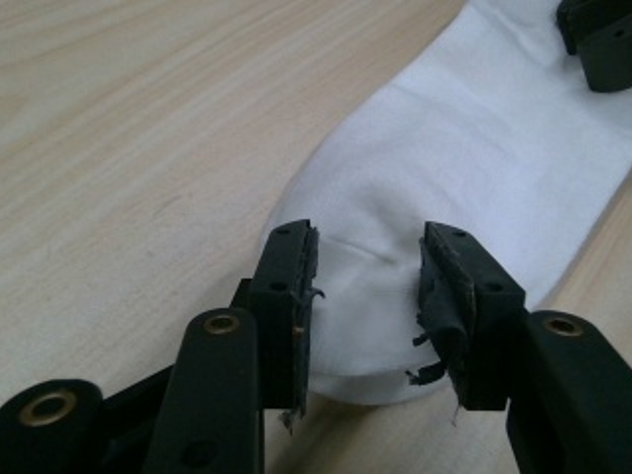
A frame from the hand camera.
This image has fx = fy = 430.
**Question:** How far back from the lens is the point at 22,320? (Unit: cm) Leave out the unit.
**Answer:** 10.6

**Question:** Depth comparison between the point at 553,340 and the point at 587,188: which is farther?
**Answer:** point at 587,188

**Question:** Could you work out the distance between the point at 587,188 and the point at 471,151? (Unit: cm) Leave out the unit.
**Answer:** 4.0

